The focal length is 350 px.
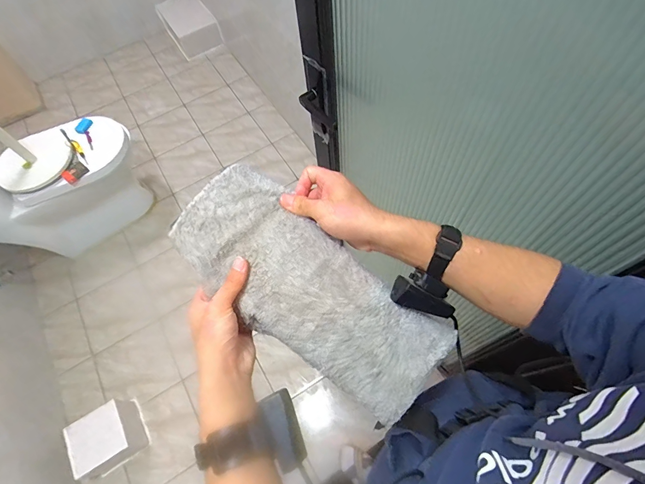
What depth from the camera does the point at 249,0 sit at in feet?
5.347

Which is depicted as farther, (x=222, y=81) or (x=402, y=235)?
(x=222, y=81)

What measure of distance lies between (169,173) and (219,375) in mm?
1868

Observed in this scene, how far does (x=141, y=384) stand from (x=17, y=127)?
1725 millimetres

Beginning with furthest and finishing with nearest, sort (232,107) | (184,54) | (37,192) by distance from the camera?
(184,54) → (232,107) → (37,192)

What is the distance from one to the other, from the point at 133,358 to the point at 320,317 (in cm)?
144.8

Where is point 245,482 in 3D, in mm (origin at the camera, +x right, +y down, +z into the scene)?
(-71, 221, 325)

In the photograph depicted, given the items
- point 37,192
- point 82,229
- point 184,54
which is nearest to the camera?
point 37,192

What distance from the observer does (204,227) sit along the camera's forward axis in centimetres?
42.0

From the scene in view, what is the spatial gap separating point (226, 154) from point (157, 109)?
0.609 meters

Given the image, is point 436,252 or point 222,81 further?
point 222,81

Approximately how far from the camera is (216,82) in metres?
2.247

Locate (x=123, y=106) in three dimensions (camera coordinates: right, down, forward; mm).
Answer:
(-1249, -851, 2224)

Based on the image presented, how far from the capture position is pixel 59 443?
1.263 metres

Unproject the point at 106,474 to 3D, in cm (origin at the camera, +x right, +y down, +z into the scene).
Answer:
(-78.1, 84.0, 128.4)

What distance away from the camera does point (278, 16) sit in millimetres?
1483

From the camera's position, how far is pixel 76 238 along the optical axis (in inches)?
64.30

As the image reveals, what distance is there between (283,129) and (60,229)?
47.14 inches

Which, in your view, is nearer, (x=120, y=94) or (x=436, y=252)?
(x=436, y=252)

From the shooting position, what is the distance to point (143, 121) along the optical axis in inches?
85.09

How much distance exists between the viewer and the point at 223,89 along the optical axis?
224.3cm

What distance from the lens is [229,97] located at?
7.305 feet

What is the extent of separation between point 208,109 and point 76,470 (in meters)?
1.881
